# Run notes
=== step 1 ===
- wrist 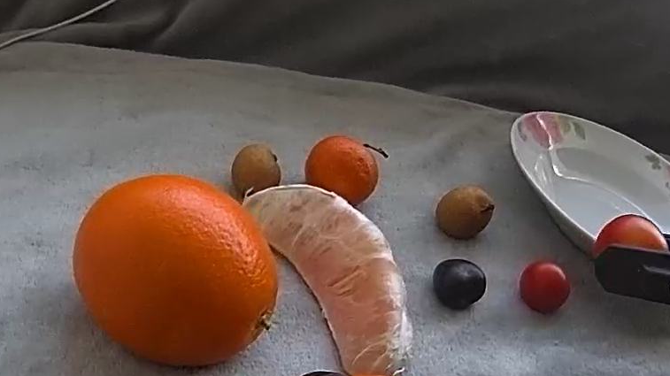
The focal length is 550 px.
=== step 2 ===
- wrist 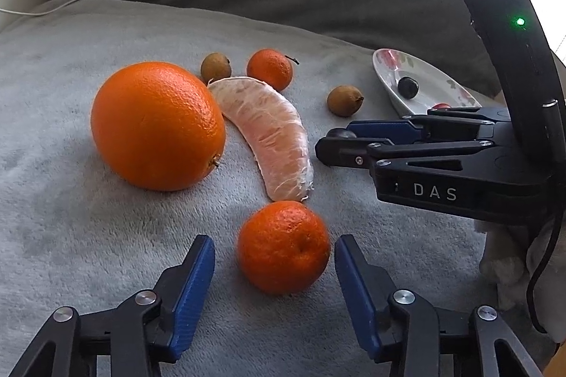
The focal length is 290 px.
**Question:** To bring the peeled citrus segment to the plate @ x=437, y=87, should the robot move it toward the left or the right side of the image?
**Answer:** right

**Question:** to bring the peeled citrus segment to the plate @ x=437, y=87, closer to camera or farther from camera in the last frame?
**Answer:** farther

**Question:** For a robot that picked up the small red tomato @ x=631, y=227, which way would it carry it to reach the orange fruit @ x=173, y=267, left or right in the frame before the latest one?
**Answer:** left

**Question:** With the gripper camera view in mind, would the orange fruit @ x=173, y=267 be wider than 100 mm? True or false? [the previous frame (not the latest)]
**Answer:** false

